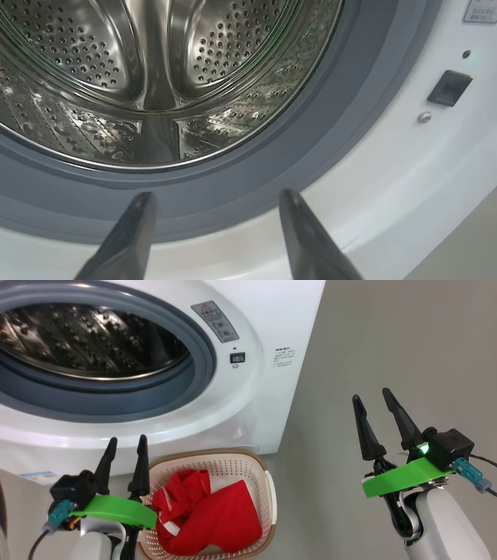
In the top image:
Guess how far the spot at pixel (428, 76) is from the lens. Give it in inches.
8.0 in from the camera.
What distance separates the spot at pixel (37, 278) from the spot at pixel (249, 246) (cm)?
It's about 18.5 cm.
